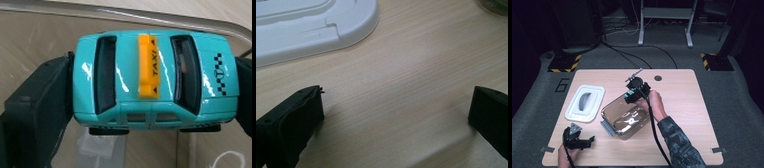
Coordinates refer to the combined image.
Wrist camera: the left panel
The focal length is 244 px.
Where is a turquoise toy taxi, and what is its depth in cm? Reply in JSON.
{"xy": [153, 77], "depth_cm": 8.0}
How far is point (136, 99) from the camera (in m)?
0.08
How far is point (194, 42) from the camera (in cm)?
8.7
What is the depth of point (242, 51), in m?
0.17
